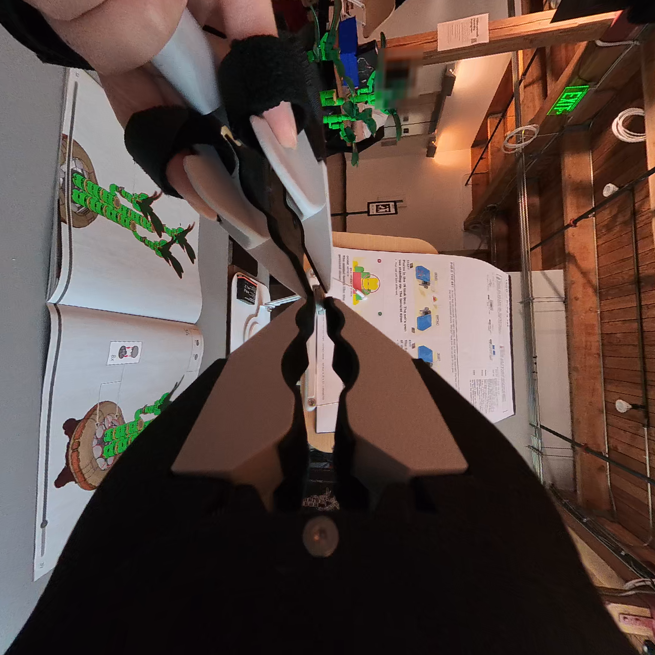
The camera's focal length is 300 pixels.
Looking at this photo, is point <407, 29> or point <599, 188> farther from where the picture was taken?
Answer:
point <407, 29>
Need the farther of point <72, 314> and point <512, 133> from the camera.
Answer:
point <512, 133>
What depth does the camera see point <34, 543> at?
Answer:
210 mm
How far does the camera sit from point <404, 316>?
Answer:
488 mm
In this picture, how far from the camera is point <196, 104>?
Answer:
123 mm
